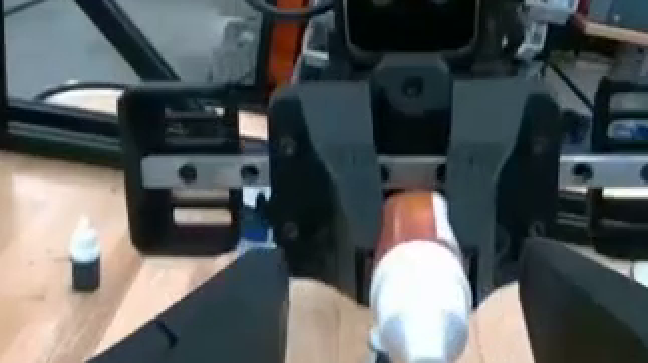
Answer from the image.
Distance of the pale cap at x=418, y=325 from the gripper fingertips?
~1.3 centimeters.

